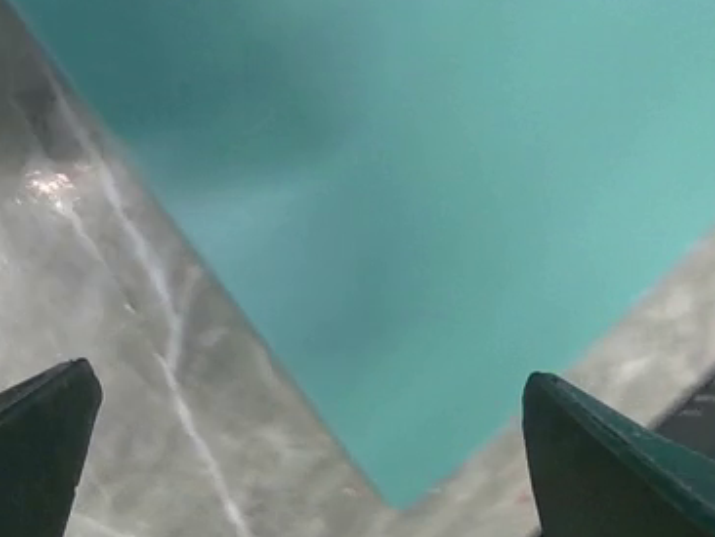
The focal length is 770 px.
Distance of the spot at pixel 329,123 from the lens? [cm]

22.2 centimeters

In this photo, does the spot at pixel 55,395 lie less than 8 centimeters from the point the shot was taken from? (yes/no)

no

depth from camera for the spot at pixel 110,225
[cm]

20.2 centimeters

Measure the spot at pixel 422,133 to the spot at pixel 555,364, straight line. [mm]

132 millimeters

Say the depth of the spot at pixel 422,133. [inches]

9.4 inches

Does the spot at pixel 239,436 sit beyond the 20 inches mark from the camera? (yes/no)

no

